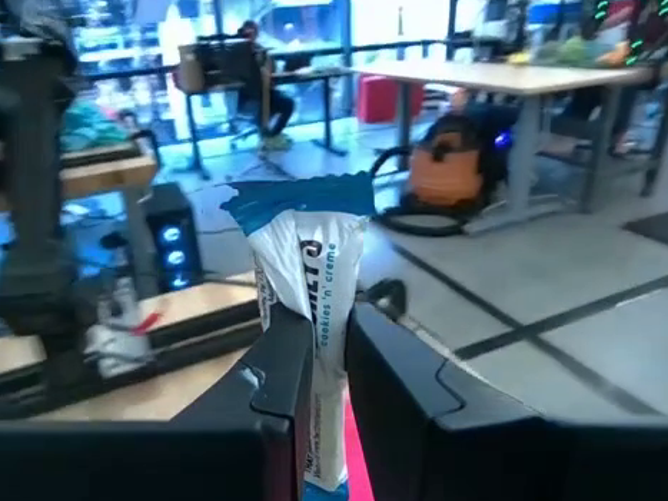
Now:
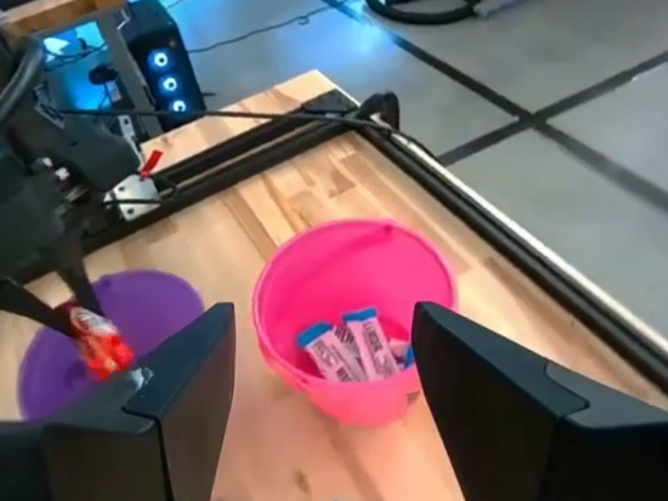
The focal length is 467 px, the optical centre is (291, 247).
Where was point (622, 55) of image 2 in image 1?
[604, 281]
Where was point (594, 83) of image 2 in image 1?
[581, 304]
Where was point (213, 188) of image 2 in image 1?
[208, 353]
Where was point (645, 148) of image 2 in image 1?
[643, 372]
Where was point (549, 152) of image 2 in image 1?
[545, 366]
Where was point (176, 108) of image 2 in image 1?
[176, 280]
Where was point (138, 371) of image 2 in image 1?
on the gripper
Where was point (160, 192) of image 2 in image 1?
[150, 350]
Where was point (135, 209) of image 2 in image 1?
[117, 366]
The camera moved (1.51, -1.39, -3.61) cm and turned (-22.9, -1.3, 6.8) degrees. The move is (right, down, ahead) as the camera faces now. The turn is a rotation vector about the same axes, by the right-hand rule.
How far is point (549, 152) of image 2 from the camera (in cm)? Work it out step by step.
In image 1: (545, 366)
Lens distortion: small
Corrected for the turn = (545, 366) rotated by (22.9, 1.3, -6.8) degrees = (558, 145)
Disparity in x = 558 − 549 = 9 px, too small to triangulate
Estimated depth ≈ 174.6 cm
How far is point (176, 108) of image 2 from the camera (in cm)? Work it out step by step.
In image 1: (176, 280)
Lens distortion: small
Corrected for the turn = (176, 280) rotated by (22.9, 1.3, -6.8) degrees = (175, 102)
Disparity in y = 102 − 108 = -6 px, too small to triangulate
Estimated depth ≈ 209.8 cm
